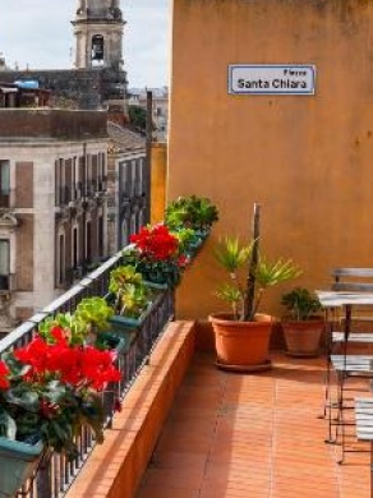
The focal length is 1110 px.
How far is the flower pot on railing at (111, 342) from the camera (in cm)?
496.7
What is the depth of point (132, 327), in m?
5.246
